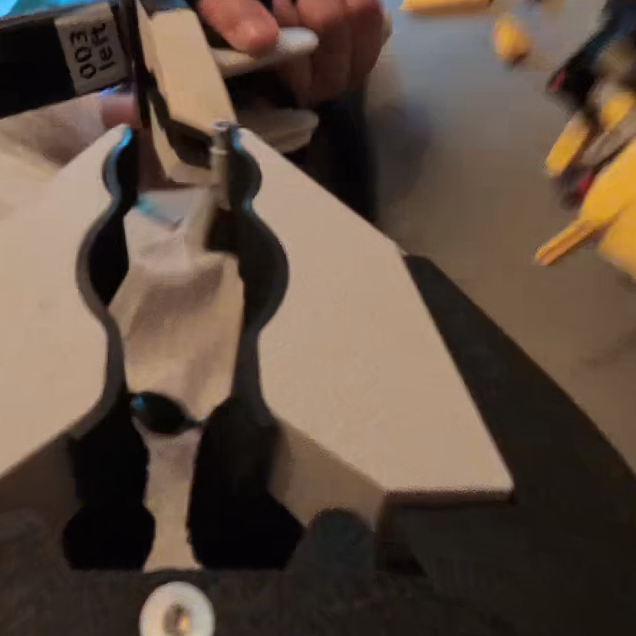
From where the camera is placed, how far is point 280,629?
5.5 cm

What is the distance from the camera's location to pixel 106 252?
96 mm

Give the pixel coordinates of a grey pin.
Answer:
(222,167)

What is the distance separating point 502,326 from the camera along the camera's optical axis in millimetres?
227

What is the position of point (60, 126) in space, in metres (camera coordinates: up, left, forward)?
(0.147, 0.199, 0.428)

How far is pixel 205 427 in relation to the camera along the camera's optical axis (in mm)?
307

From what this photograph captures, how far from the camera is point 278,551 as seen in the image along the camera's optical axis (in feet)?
0.766

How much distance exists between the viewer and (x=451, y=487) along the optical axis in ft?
0.237

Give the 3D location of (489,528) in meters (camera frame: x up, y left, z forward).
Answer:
(-0.019, -0.015, 0.070)

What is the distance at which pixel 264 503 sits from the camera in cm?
23.7

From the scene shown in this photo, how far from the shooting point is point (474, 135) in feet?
0.898
